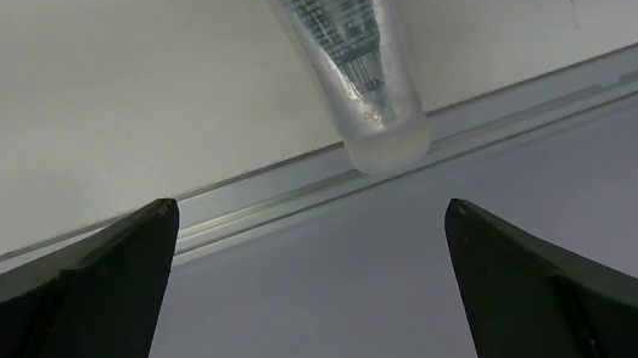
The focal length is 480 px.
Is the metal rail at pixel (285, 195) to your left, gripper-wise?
Yes.
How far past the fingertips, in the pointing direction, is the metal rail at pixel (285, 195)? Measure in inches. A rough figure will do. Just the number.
4
